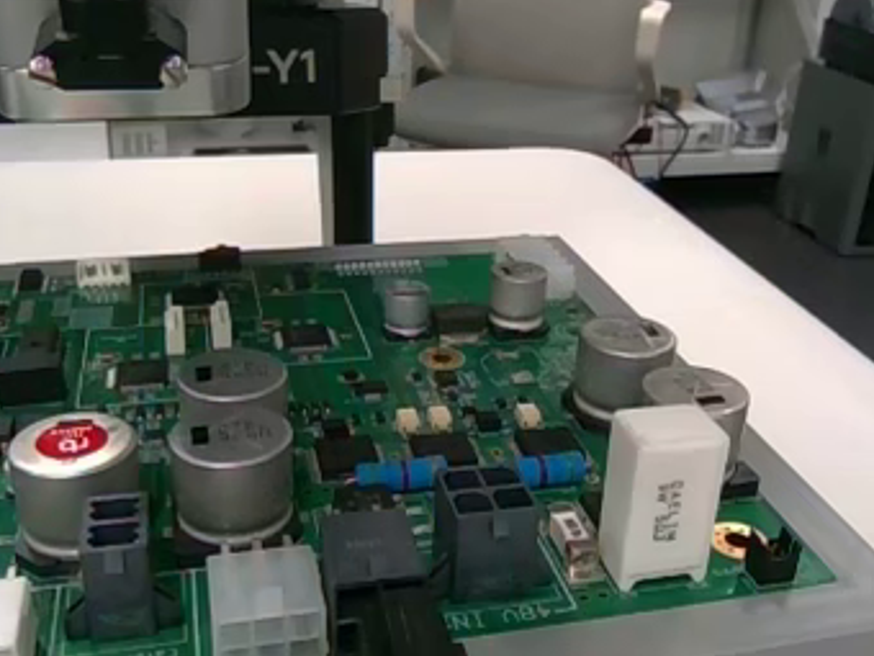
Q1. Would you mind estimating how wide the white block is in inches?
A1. 0.6 in

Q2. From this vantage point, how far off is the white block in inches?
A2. 5.5 in

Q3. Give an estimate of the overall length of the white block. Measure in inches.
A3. 1.0 in

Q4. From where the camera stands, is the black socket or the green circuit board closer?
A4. the black socket

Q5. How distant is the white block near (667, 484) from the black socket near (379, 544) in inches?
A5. 1.6 in

